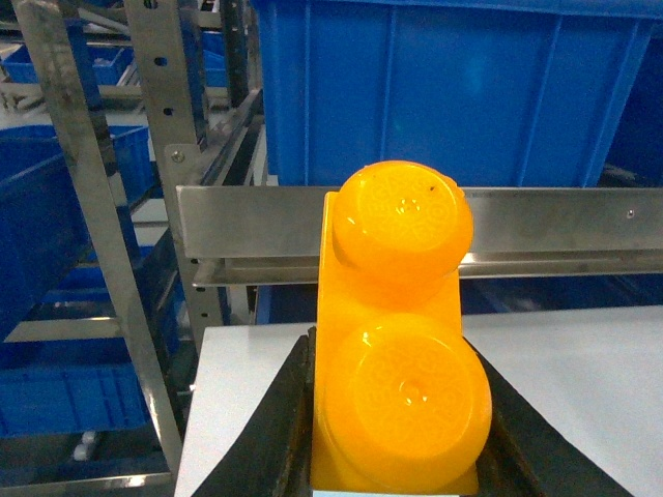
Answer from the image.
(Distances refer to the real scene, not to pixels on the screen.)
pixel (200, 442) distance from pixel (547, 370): 351 millimeters
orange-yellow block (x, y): (399, 331)
